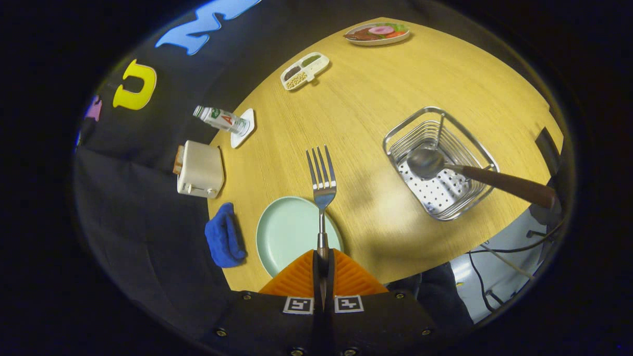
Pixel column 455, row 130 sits 165mm from the camera.
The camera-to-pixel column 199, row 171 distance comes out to 448mm.
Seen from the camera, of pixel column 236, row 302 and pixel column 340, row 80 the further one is pixel column 340, row 80.
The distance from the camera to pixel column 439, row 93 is 185mm.
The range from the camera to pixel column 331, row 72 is 360mm.
